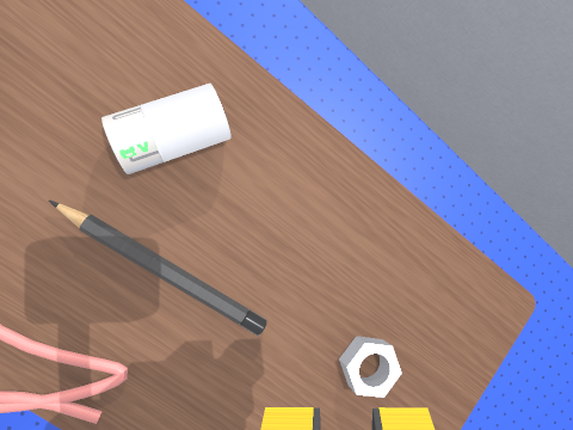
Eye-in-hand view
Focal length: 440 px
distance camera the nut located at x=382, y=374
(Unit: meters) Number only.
0.278
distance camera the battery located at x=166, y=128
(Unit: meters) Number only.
0.238
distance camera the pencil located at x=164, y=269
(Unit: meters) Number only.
0.257
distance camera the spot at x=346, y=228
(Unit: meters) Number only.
0.286
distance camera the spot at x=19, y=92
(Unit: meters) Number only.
0.257
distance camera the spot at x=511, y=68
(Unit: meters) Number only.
0.652
